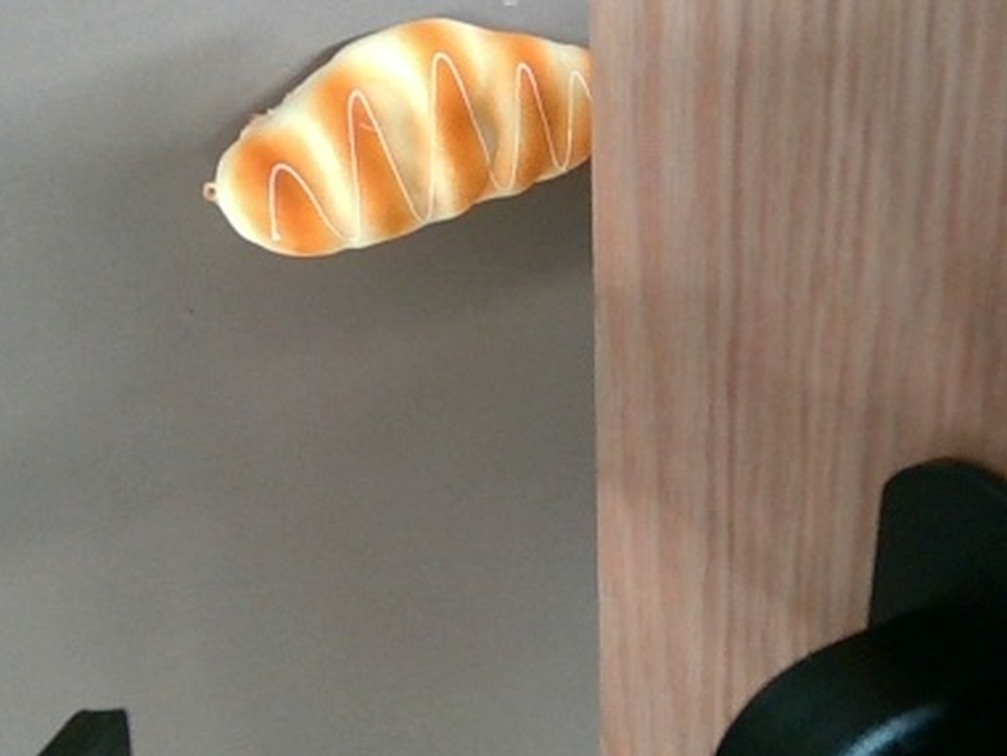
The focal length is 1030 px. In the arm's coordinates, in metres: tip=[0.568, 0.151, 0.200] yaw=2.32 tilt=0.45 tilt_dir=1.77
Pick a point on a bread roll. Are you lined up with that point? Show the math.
Bread roll: pixel (403, 136)
Where the gripper would land: (218, 281)
Gap right in the picture ≈ 0.055 m
Gap up in the picture ≈ 0.050 m
Picture right, in the arm's axes = (cos(yaw), sin(yaw)) = (cos(2.32), sin(2.32)) = (-0.681, 0.732)
Picture up, in the arm's axes = (-sin(yaw), cos(yaw)) = (-0.732, -0.681)
Move = gap right × picture right + gap up × picture up = 0.055 × (-0.681, 0.732) + 0.050 × (-0.732, -0.681) = (-0.074, 0.006) m
New position = tip + move = (0.568, 0.151) + (-0.074, 0.006) = (0.494, 0.157) m
Distance to move = √((-0.074)² + 0.006²) = 0.074 m
Lined up (within 0.02 m)? 0.074 ≥ 0.02, so no
